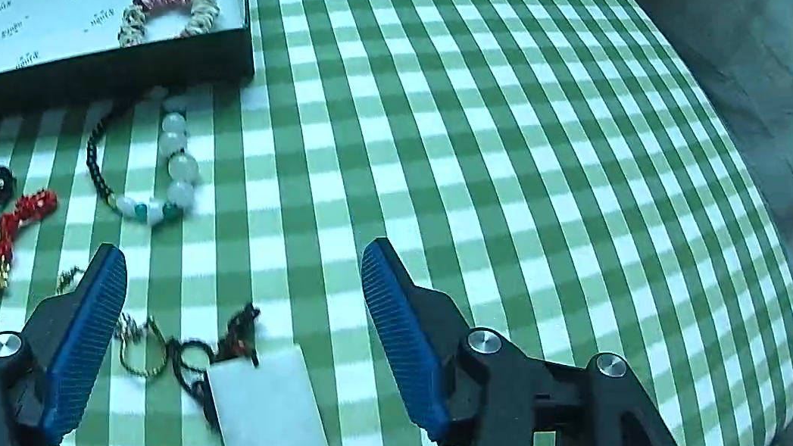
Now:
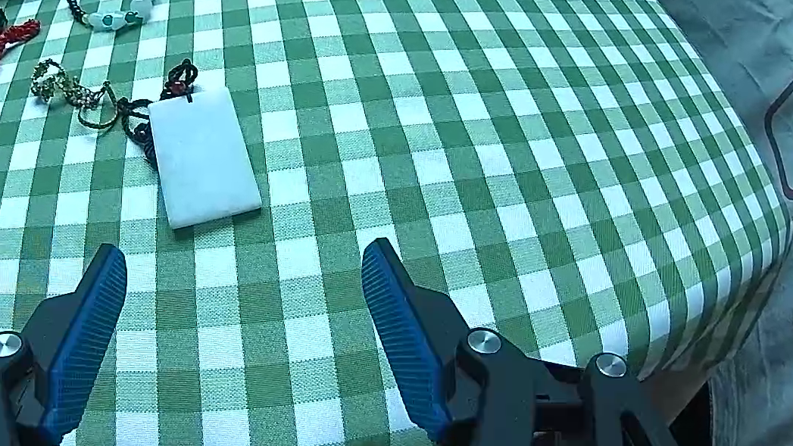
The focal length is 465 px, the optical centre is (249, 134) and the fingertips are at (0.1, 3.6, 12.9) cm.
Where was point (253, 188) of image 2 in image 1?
out of view
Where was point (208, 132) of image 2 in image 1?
[279, 404]
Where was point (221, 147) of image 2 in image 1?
[295, 424]
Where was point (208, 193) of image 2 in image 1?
out of view
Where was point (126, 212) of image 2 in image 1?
out of view
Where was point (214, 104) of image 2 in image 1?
[285, 370]
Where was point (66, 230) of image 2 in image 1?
out of view
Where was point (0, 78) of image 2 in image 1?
[17, 272]
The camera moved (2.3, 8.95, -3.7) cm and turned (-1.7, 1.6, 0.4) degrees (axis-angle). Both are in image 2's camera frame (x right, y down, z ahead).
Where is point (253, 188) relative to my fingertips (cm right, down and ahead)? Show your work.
Match in image 1: out of view, so can't triangulate
Depth by eye ≈ 16.7 cm
Right of the camera = (x - centre x) × depth / focal length = (253 - 249) × 16.7 / 465 = 0.1 cm
Down from the camera = (y - centre y) × depth / focal length = (188 - 134) × 16.7 / 465 = 1.9 cm
Offset = (right, down, depth) - fingertips = (0.1, 1.9, 16.7) - (0.1, 3.6, 12.9) = (0.0, -1.7, 3.8) cm
Would closing now pinch that exact spot? no
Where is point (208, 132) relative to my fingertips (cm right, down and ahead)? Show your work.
Match in image 1: (279, 404)
Lens distortion: too large to triangulate
Depth by eye ≈ 17.9 cm
Right of the camera = (x - centre x) × depth / focal length = (208 - 249) × 17.9 / 465 = -1.6 cm
Down from the camera = (y - centre y) × depth / focal length = (132 - 134) × 17.9 / 465 = -0.1 cm
Offset = (right, down, depth) - fingertips = (-1.6, -0.1, 17.9) - (0.1, 3.6, 12.9) = (-1.7, -3.7, 5.0) cm
Would closing now pinch that exact spot? no
